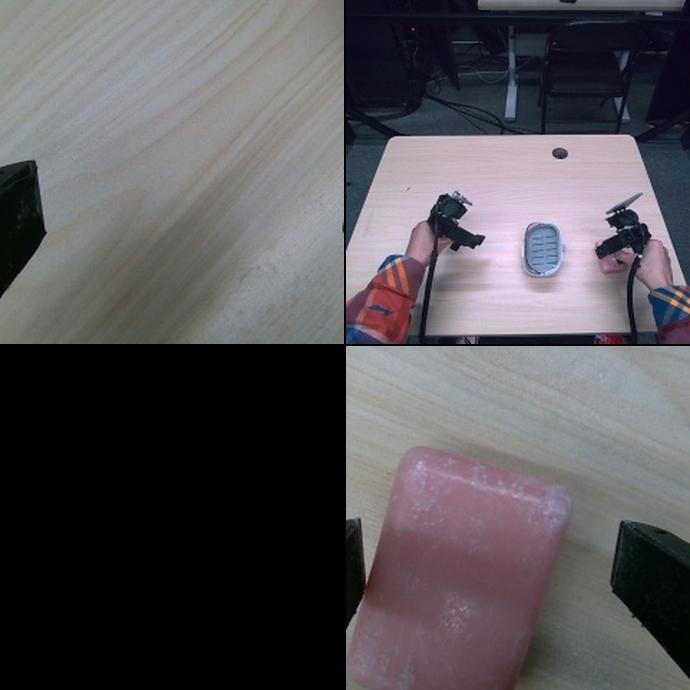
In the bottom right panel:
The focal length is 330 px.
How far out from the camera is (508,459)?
0.122 meters

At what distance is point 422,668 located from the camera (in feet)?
0.308

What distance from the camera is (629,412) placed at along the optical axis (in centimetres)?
12.5

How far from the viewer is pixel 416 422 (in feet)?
0.385

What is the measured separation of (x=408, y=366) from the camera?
115 millimetres

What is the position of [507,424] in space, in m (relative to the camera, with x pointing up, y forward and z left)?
(0.034, 0.121, 0.004)

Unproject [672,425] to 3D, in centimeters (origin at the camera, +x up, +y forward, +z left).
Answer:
(3.3, 12.7, -5.3)

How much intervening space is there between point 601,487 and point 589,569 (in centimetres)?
3.0

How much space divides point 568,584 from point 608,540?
0.022 metres

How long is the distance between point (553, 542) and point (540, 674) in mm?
61

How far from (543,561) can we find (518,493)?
21 mm

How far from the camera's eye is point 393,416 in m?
0.116

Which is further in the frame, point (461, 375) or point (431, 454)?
point (461, 375)

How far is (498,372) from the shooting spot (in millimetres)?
119

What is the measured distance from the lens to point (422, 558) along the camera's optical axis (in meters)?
0.092

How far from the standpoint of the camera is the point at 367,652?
0.093 meters

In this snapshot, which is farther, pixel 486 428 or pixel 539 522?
pixel 486 428

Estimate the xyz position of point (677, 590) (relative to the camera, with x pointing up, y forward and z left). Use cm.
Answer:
(-1.6, 7.9, -3.4)

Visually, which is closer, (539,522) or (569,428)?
(539,522)
